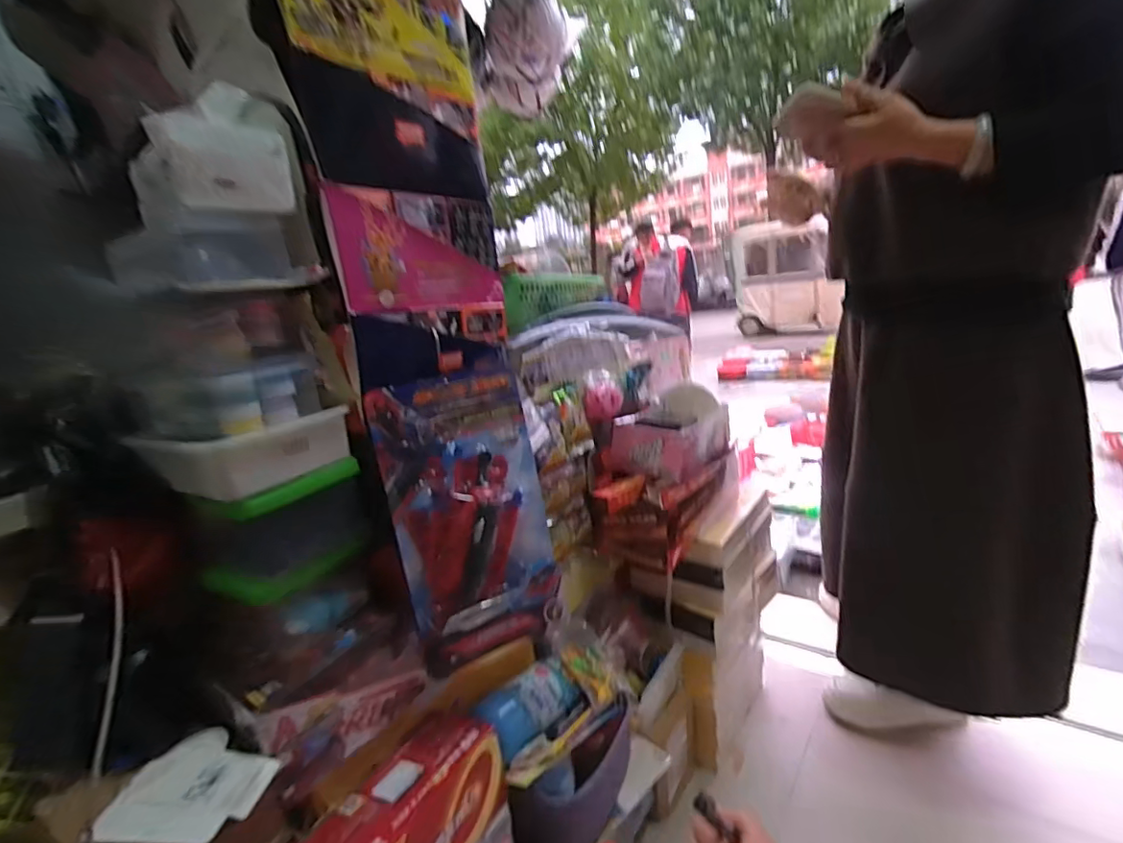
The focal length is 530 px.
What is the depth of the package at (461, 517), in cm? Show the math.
Edge pixels: (432, 378), (499, 646)
Real span ≈ 29.1 cm
Span in pixels = sqrt((499 - 432)^2 + (646 - 378)^2) = 276 px
Depth = focal length * real span / span in pixels = 530 * 29.1 / 276 = 55.9 cm
